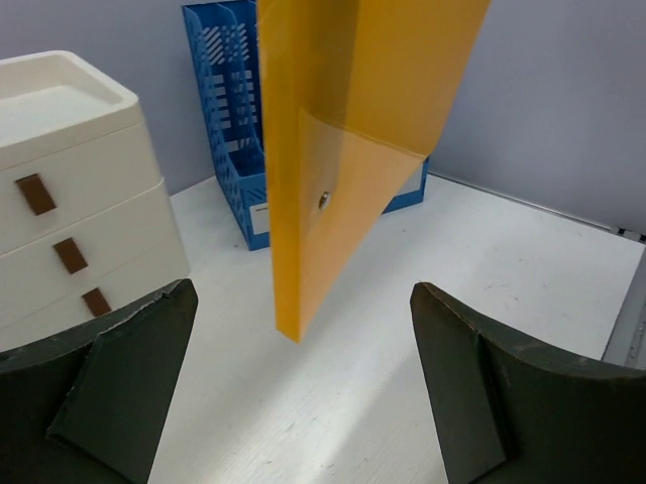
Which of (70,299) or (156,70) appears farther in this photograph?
(156,70)

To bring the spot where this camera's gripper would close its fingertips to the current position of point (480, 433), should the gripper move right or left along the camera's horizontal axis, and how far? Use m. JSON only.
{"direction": "right", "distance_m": 0.042}

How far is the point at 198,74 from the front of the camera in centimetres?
62.6

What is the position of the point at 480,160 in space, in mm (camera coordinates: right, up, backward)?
(318, 164, -757)

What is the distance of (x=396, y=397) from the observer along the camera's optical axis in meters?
0.412

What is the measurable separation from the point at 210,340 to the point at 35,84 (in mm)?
385

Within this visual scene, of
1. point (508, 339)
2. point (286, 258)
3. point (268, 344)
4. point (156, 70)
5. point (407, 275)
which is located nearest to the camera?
point (508, 339)

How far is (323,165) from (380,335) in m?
0.354

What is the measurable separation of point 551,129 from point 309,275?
25.11 inches

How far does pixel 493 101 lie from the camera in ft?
2.275

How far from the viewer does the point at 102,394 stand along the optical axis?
0.089m

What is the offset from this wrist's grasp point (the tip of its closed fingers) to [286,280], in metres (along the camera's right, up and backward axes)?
(-0.009, -0.001, -0.047)

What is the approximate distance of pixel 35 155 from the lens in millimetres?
366

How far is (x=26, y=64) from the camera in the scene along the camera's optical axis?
0.476 meters

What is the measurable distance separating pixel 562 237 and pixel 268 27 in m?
0.638

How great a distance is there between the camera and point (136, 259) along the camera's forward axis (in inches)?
19.35

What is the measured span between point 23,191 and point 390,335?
0.411 meters

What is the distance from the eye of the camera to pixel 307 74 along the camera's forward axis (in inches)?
4.68

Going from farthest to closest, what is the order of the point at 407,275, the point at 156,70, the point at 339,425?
the point at 156,70 > the point at 407,275 > the point at 339,425

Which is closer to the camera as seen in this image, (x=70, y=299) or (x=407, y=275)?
(x=70, y=299)

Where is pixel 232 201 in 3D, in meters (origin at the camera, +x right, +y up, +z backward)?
(-0.139, 0.075, -0.664)

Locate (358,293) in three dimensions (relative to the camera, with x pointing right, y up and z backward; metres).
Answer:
(0.058, -0.064, -0.531)

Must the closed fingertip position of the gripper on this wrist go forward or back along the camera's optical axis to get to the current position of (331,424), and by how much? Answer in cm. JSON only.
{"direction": "forward", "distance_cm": 24.2}

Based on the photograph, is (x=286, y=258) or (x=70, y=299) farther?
(x=70, y=299)

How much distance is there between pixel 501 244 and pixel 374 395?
32.9cm

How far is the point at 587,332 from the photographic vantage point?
0.465 m

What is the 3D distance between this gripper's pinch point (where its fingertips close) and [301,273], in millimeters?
40
